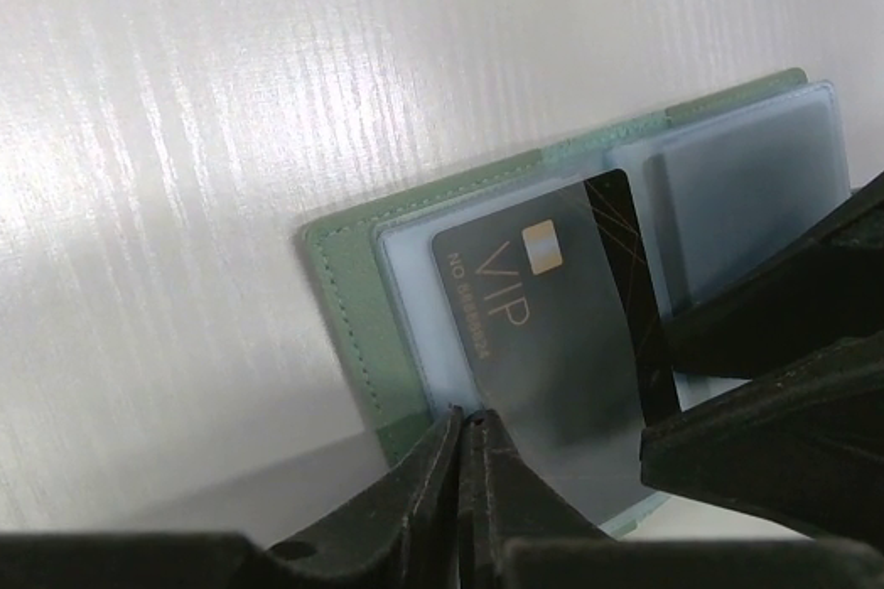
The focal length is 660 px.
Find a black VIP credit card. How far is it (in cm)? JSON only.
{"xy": [545, 275], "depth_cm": 15.7}
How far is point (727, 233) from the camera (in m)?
0.18
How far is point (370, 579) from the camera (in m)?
0.06
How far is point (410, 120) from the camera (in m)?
0.14
